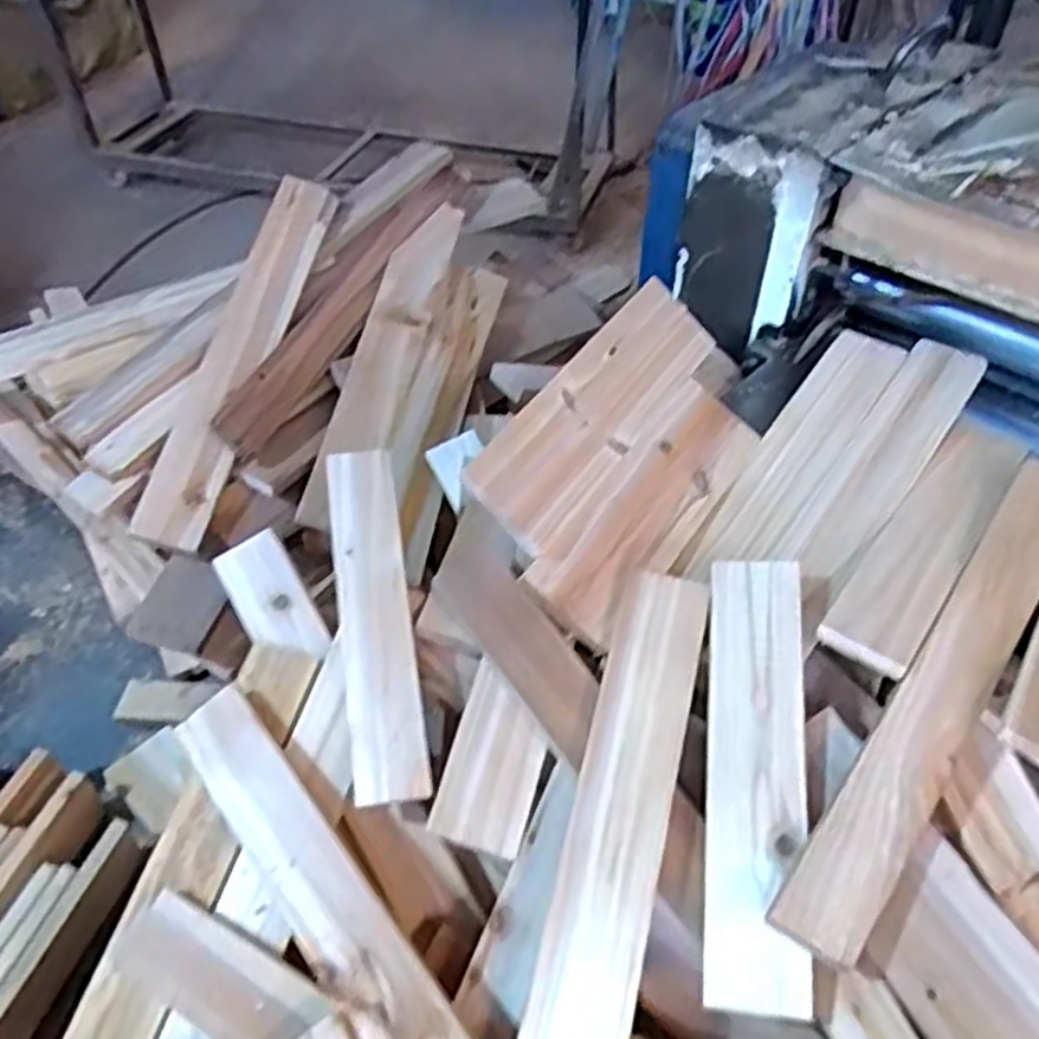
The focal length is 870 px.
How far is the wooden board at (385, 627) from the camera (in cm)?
61.0
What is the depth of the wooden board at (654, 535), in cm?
65.6
